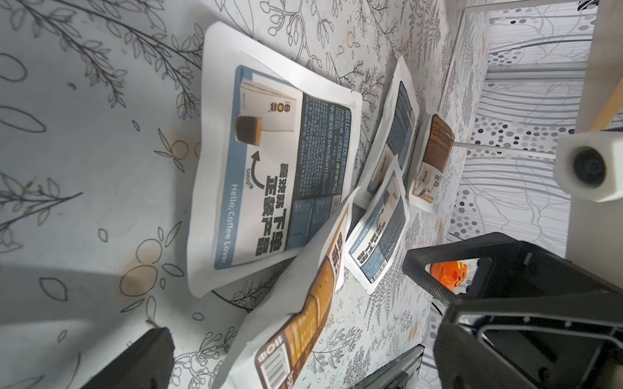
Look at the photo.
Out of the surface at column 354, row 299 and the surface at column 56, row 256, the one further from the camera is the surface at column 354, row 299.
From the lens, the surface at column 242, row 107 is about 4.4 in away.
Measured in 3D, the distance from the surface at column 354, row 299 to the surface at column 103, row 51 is 10.3 in.
